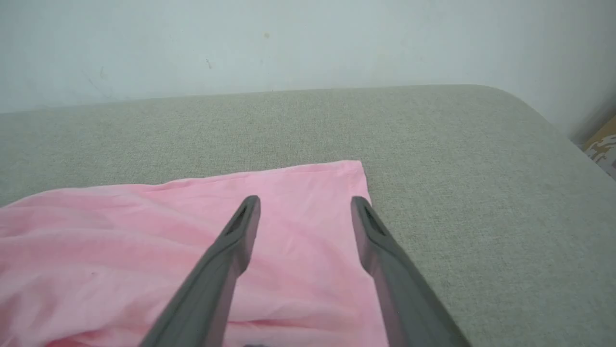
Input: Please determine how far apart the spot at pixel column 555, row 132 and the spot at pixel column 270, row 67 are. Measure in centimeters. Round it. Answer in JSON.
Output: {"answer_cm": 48}
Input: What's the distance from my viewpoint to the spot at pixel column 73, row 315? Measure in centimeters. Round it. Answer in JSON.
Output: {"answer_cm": 14}
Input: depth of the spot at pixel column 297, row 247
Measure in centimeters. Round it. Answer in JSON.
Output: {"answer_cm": 19}
